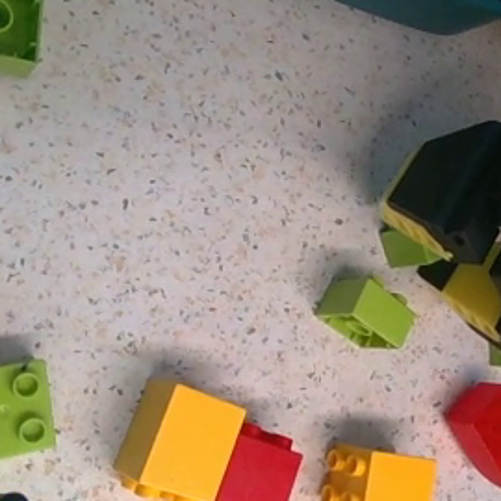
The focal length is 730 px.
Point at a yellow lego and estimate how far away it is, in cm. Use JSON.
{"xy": [179, 442], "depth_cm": 26.9}
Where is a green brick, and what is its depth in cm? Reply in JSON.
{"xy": [2, 411], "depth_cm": 24.6}
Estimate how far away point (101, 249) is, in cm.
28.7
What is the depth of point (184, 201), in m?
0.308
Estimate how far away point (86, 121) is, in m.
0.287
